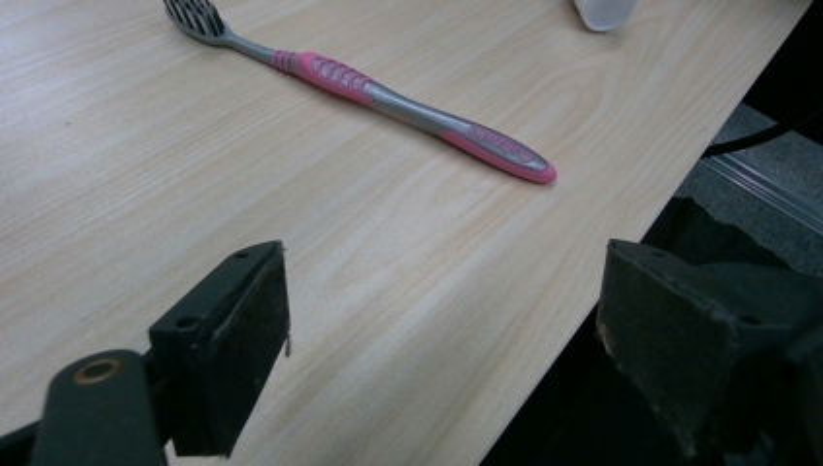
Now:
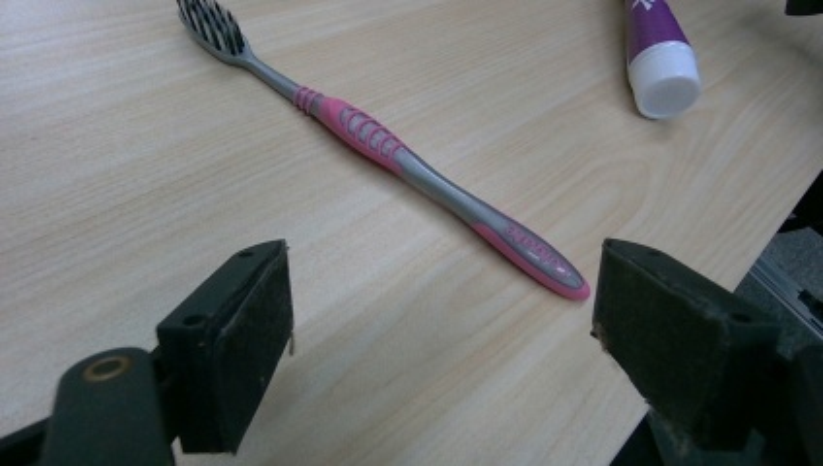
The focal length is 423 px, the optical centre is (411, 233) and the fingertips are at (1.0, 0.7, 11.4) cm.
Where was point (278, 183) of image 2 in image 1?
[270, 129]
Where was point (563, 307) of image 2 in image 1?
[535, 191]
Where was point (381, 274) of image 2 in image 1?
[368, 185]
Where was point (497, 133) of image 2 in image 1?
[457, 64]
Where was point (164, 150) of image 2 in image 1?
[170, 118]
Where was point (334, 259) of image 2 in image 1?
[325, 179]
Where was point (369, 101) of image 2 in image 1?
[339, 56]
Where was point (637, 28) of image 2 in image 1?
out of view
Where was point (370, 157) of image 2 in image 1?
[344, 94]
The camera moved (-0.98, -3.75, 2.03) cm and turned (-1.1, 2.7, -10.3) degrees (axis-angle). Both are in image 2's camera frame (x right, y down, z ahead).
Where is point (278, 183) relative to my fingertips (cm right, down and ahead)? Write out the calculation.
Same point in image 1: (270, 129)
Lens distortion: small
With the camera's turn undone = (270, 129) rotated by (1.1, -2.7, 10.3) degrees = (269, 93)
Disparity in y = 93 - 183 = -90 px
Pixels from centre = 93 - 233 = -140 px
Depth = (focal length × move down - pixels from centre × move ahead) / disparity = (423 × (-3.75) - (-140) × 2.03) / (-90) = (-1586.25 - (-284.2)) / (-90) = -1302.05 / (-90) = 14.5 cm
Right of the camera = (x - centre x) × depth / focal length = (278 - 411) × 14.5 / 423 = -4.6 cm
Down from the camera = (y - centre y) × depth / focal length = (183 - 233) × 14.5 / 423 = -1.7 cm
From the fingertips = (right, down, depth) - fingertips = (-4.6, -1.7, 14.5) - (1.0, 0.7, 11.4) = (-5.6, -2.4, 3.1) cm
Would closing now pinch that exact spot? no
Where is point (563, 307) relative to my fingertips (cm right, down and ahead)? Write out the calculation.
Same point in image 1: (535, 191)
Lens distortion: small
With the camera's turn undone = (535, 191) rotated by (1.1, -2.7, 10.3) degrees = (520, 204)
Disparity in y = 204 - 307 = -103 px
Pixels from centre = 204 - 233 = -29 px
Depth = (focal length × move down - pixels from centre × move ahead) / disparity = (423 × (-3.75) - (-29) × 2.03) / (-103) = (-1586.25 - (-58.87)) / (-103) = -1527.38 / (-103) = 14.8 cm
Right of the camera = (x - centre x) × depth / focal length = (563 - 411) × 14.8 / 423 = 5.3 cm
Down from the camera = (y - centre y) × depth / focal length = (307 - 233) × 14.8 / 423 = 2.6 cm
From the fingertips = (right, down, depth) - fingertips = (5.3, 2.6, 14.8) - (1.0, 0.7, 11.4) = (4.3, 1.9, 3.4) cm
Would closing now pinch that exact spot? no
